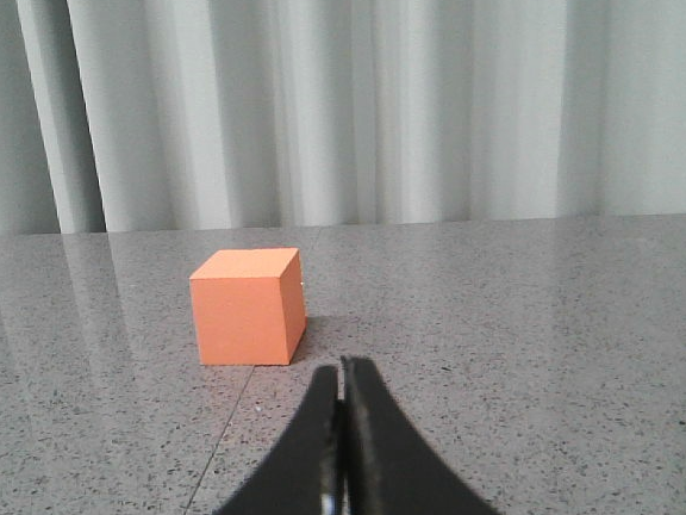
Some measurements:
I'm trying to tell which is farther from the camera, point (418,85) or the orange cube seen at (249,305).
point (418,85)
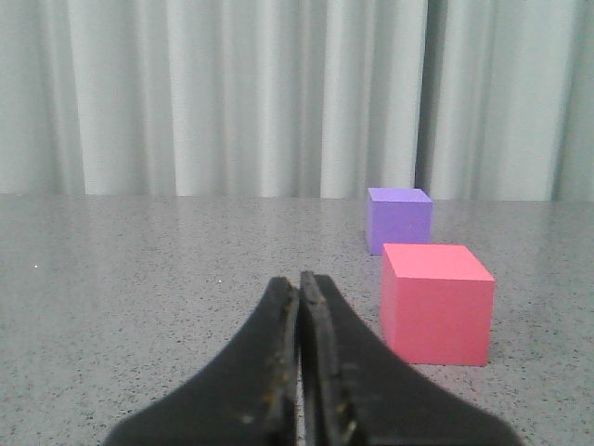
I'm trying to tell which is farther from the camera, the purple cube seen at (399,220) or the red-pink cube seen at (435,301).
the purple cube
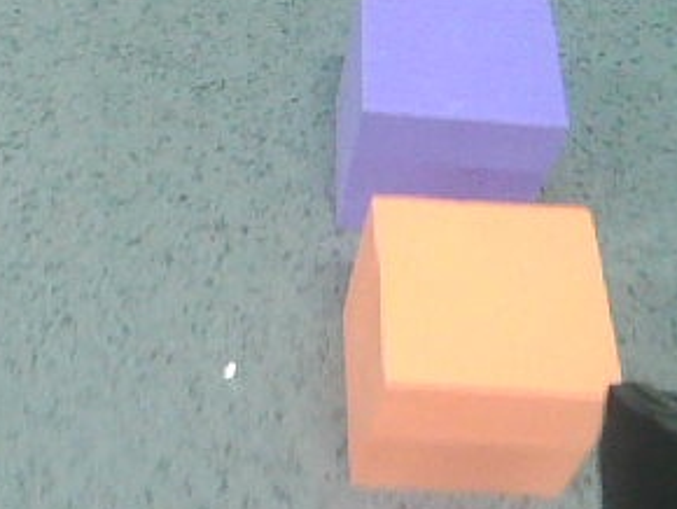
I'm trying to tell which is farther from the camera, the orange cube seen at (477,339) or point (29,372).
point (29,372)
